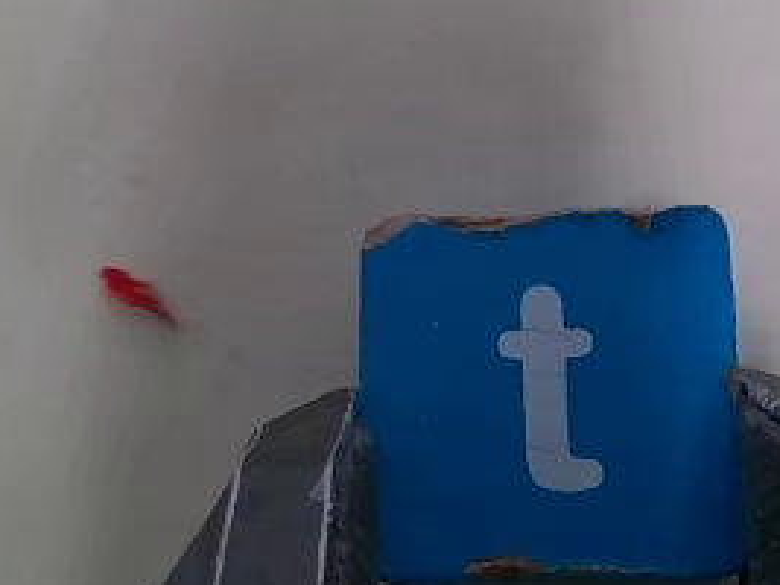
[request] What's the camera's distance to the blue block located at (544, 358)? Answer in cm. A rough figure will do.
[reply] approximately 10cm
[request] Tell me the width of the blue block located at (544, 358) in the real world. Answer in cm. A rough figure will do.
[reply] approximately 3cm
